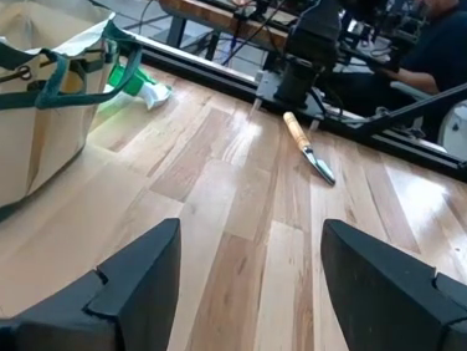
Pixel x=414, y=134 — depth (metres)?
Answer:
0.837 metres.
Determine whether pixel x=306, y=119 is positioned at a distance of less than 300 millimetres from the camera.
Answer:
No.
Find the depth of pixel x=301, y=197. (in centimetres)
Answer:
49.8 centimetres.
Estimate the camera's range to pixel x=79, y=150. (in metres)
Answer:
0.416 metres.
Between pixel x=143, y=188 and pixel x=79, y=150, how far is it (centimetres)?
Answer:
8.2 centimetres.
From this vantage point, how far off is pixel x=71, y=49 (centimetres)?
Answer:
27.9 centimetres.
